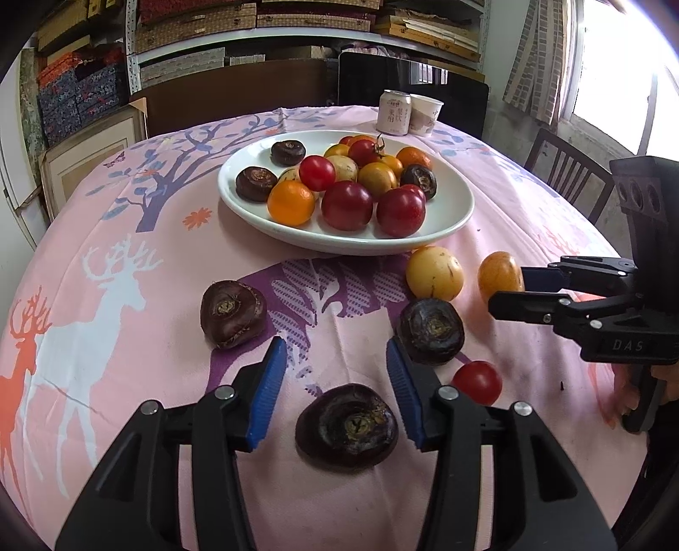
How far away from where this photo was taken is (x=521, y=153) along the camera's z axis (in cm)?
114.5

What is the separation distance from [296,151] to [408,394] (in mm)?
288

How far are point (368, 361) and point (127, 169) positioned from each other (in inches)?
19.27

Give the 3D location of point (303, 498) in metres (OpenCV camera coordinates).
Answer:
(-0.015, 0.104, 0.090)

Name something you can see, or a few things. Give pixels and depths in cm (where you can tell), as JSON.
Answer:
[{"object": "paper cup", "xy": [427, 115], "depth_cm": 42.4}, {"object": "white plate", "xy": [458, 212]}, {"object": "pale yellow fruit", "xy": [434, 274], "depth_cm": 15.8}, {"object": "drink can", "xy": [394, 112], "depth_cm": 41.6}, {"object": "wooden chair", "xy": [565, 170]}, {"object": "dark water chestnut", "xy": [347, 426]}]

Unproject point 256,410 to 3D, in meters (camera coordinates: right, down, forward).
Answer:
(-0.025, 0.041, 0.072)

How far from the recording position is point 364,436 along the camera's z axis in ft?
0.296

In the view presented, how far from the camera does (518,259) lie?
0.711ft

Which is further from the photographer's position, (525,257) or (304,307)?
(525,257)

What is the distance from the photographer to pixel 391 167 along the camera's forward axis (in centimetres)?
24.9

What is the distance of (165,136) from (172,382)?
0.549 metres

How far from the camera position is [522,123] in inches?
40.97

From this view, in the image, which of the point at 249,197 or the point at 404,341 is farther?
the point at 249,197

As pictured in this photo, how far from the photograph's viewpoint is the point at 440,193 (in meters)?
0.263

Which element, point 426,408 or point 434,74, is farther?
point 434,74

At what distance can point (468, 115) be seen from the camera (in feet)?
3.839

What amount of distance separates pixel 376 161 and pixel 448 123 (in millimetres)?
1352

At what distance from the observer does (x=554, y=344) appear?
0.149 metres
